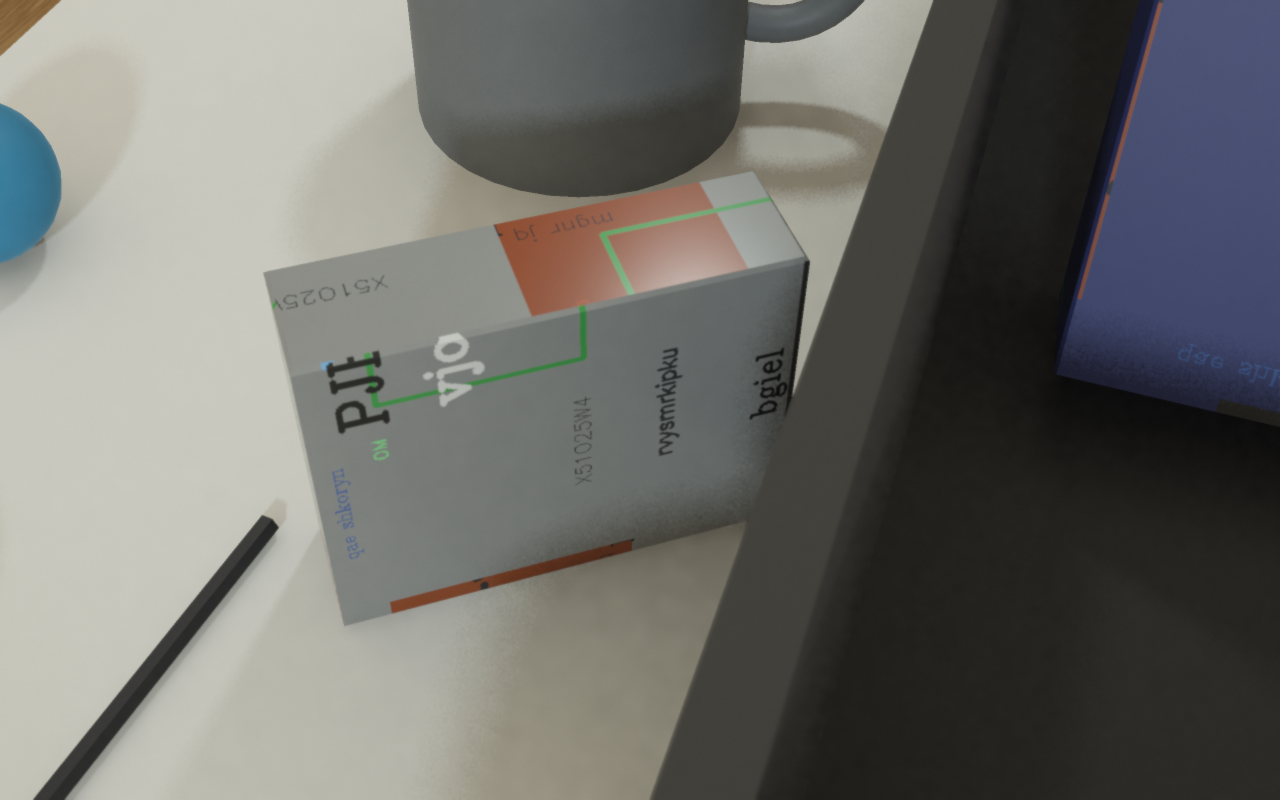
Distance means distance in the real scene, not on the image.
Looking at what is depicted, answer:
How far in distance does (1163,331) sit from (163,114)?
266mm

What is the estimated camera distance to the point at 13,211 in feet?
1.159

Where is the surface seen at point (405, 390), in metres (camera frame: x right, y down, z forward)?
(-0.040, -0.002, 0.262)

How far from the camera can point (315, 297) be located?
0.863ft

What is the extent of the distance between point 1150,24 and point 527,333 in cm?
13.1

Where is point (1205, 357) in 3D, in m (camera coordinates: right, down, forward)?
(0.112, -0.008, 0.304)

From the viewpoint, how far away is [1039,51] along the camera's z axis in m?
0.438

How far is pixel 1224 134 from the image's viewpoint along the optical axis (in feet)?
0.949

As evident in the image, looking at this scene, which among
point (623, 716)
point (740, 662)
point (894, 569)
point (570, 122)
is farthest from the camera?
point (570, 122)

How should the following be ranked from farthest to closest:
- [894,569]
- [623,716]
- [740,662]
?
[894,569] → [623,716] → [740,662]

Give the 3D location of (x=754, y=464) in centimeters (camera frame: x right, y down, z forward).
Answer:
(2.3, 1.3, 31.0)

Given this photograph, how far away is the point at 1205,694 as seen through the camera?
0.294 metres

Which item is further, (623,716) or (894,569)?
(894,569)

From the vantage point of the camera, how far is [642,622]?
306 mm

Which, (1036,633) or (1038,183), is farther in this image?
(1038,183)

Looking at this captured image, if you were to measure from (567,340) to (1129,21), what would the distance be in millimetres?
260

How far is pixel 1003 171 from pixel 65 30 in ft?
0.878

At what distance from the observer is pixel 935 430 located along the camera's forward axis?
0.339 meters

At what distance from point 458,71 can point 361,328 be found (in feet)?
0.459

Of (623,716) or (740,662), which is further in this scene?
(623,716)

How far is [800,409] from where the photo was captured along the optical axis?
0.183 metres

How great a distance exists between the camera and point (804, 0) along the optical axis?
1.334 ft

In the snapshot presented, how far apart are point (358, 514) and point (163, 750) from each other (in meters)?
0.058
